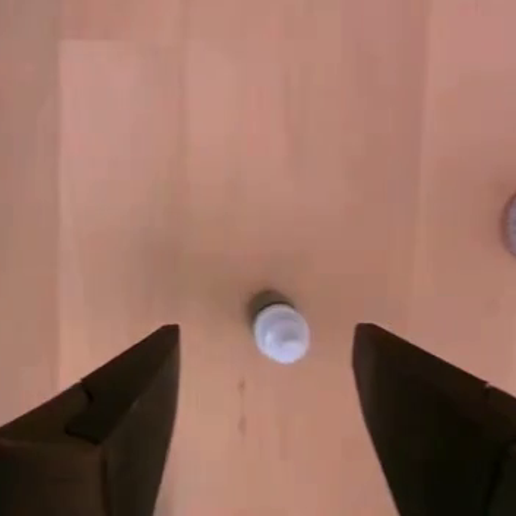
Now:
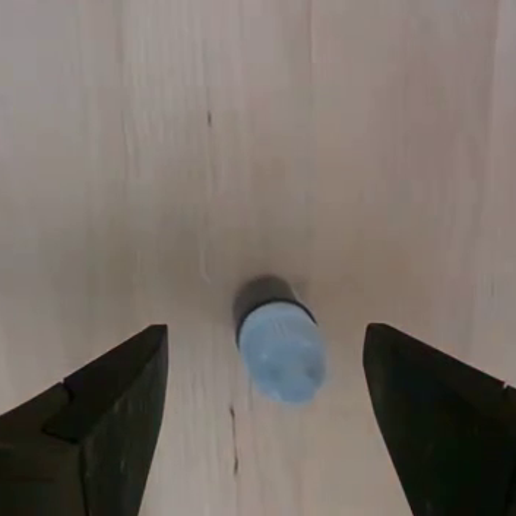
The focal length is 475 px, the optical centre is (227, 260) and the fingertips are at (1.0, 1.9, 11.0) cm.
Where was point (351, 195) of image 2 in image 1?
[325, 234]
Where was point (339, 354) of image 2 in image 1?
[319, 342]
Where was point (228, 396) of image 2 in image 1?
[239, 375]
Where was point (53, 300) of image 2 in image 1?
[121, 298]
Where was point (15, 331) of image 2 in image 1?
[93, 319]
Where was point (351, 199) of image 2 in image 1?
[325, 237]
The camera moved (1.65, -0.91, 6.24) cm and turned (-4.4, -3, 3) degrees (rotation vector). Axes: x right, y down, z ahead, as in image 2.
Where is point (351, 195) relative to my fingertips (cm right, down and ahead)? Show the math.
Match in image 1: (325, 234)
Lens distortion: small
With the camera's turn undone = (325, 234) rotated by (4.4, 3, -3) degrees = (350, 191)
Shift in y = 191 - 195 = -4 px, too small to triangulate
Depth: about 12.9 cm
Right of the camera = (x - centre x) * depth / focal length = (351 - 227) * 12.9 / 475 = 3.4 cm
Down from the camera = (y - centre y) * depth / focal length = (195 - 260) * 12.9 / 475 = -1.8 cm
Offset = (right, down, depth) - fingertips = (3.4, -1.8, 12.9) - (1.0, 1.9, 11.0) = (2.4, -3.7, 1.9) cm
Would the fingertips close on that exact spot? no
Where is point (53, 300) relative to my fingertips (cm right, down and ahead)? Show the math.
Match in image 1: (121, 298)
Lens distortion: small
With the camera's turn undone = (121, 298) rotated by (4.4, 3, -3) degrees = (148, 266)
Shift in x = 148 - 53 = 95 px
Pixels from centre = 148 - 227 = -79 px
Depth = (focal length * move right - pixels from centre * move ahead) / shift = (475 * 1.65 - (-79) * 6.24) / 95 = (783.75 - (-492.96)) / 95 = 1276.71 / 95 = 13.4 cm
Right of the camera = (x - centre x) * depth / focal length = (53 - 227) * 13.4 / 475 = -4.9 cm
Down from the camera = (y - centre y) * depth / focal length = (300 - 260) * 13.4 / 475 = 1.1 cm
Offset = (right, down, depth) - fingertips = (-4.9, 1.1, 13.4) - (1.0, 1.9, 11.0) = (-5.9, -0.8, 2.4) cm
Would the fingertips close on that exact spot? no
